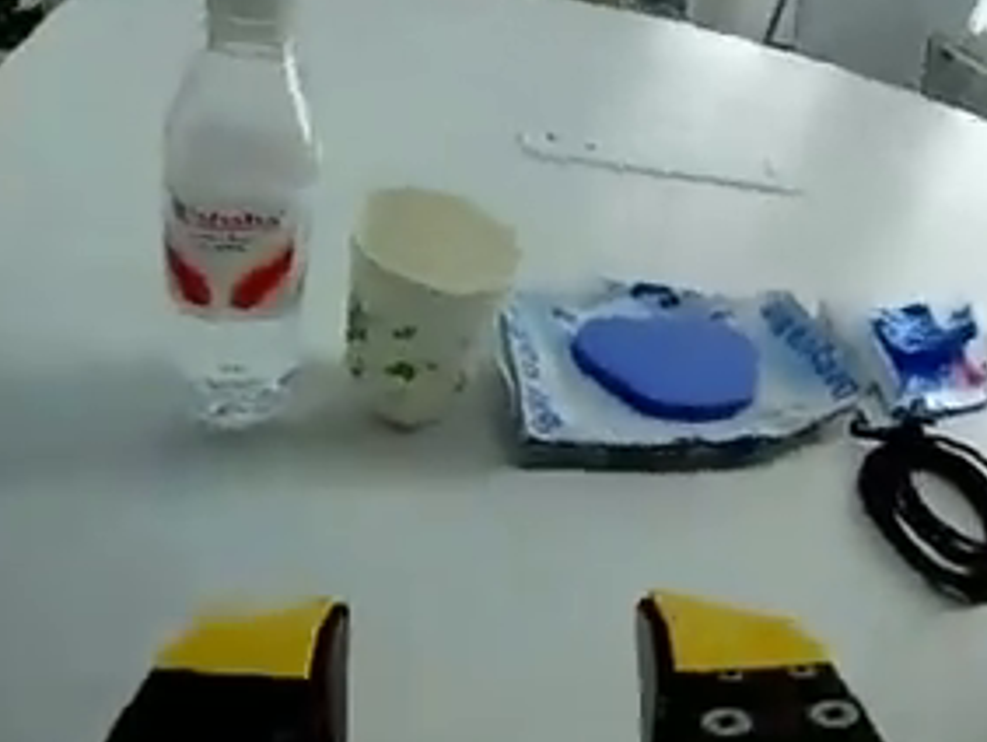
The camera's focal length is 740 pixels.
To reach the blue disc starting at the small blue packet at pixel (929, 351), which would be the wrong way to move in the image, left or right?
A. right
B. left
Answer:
A
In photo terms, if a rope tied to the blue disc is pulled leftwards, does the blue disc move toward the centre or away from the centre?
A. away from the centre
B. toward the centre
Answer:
B
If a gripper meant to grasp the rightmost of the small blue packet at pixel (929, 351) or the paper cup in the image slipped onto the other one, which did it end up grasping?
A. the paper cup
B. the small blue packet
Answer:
A
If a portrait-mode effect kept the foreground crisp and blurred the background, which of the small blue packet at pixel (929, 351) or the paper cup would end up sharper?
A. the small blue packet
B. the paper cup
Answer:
B
